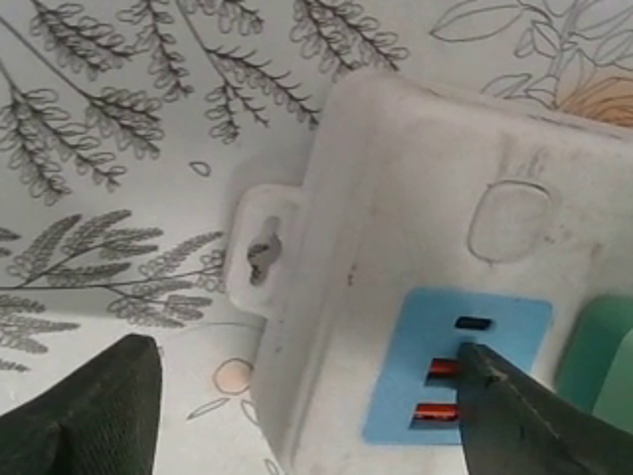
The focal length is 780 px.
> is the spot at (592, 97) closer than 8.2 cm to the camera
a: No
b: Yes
a: No
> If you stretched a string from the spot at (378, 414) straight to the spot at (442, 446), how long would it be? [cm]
1.8 cm
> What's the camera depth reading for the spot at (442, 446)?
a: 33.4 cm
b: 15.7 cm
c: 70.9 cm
b: 15.7 cm
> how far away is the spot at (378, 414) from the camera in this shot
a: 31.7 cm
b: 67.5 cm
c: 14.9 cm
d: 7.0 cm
c: 14.9 cm
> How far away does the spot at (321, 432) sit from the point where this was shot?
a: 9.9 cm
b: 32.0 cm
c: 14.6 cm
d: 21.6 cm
c: 14.6 cm
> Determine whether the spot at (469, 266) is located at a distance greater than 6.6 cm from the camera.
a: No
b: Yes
b: Yes
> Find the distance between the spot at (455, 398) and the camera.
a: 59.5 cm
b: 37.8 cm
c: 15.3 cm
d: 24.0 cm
c: 15.3 cm
